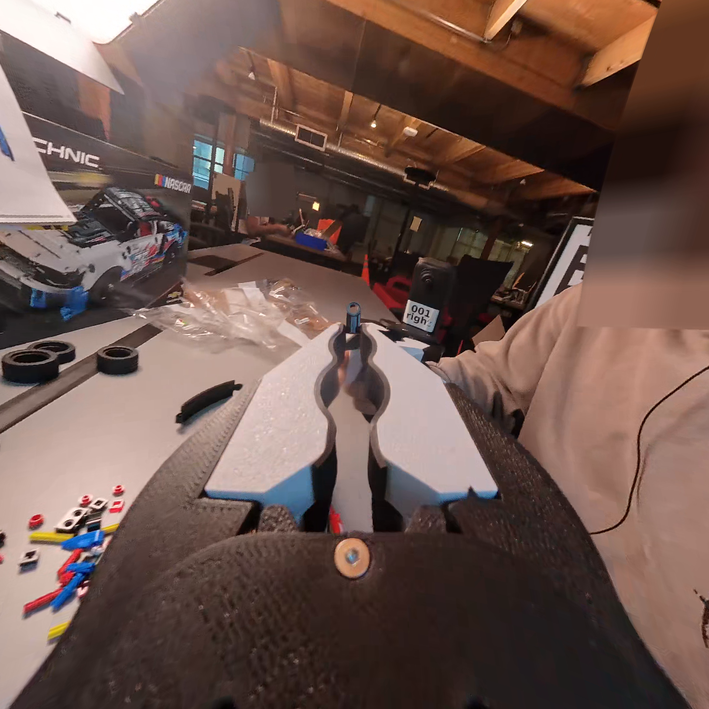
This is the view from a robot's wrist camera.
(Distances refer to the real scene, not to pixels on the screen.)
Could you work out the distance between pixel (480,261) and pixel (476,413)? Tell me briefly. 149 cm or so.
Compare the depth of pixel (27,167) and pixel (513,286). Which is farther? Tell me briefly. Pixel (513,286) is further away.
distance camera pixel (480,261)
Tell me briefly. Somewhere near 139 cm.
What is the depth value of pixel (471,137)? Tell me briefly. 377 cm.
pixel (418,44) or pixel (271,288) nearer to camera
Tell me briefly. Pixel (271,288) is closer to the camera.
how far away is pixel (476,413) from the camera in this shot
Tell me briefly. Maybe 8 cm.
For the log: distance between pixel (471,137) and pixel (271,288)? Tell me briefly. I'd say 438 cm.
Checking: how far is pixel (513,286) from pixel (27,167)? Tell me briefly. It comes to 466 cm.
